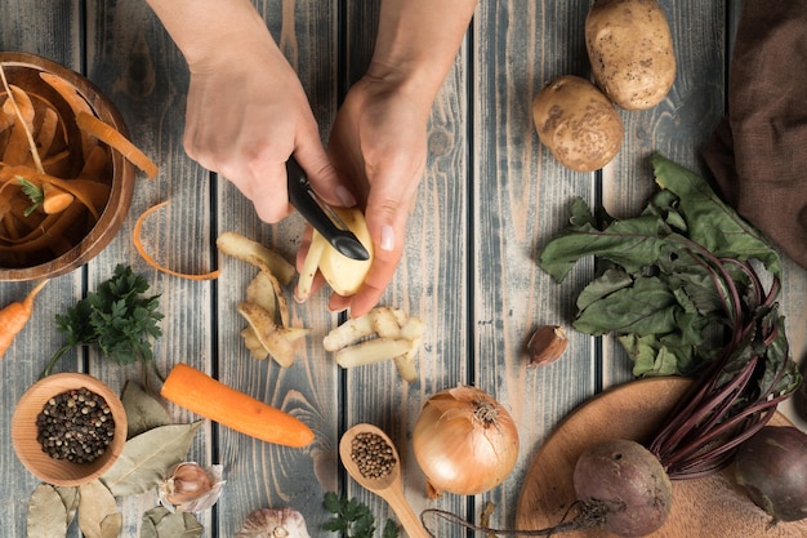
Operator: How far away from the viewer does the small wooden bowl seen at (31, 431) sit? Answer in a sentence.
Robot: From the viewpoint of this photo, the small wooden bowl seen at (31, 431) is 89 centimeters away.
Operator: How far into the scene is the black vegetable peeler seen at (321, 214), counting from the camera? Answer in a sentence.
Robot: In camera coordinates, the black vegetable peeler seen at (321, 214) has a depth of 79 centimeters.
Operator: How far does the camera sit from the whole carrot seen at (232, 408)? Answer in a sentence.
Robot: The distance from the camera to the whole carrot seen at (232, 408) comes out to 90 centimeters.
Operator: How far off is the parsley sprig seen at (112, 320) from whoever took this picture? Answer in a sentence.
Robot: In this image, the depth of the parsley sprig seen at (112, 320) is roughly 89 centimeters.
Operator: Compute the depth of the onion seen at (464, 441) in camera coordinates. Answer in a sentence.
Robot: The z-distance from the camera to the onion seen at (464, 441) is 87 centimeters.
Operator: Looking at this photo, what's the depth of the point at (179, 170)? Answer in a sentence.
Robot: The depth of the point at (179, 170) is 92 centimeters.
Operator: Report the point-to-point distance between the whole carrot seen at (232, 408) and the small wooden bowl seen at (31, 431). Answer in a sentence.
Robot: Between the whole carrot seen at (232, 408) and the small wooden bowl seen at (31, 431), the distance is 15 centimeters.
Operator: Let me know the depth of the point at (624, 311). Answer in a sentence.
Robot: The camera sees the point at (624, 311) at a depth of 91 centimeters.
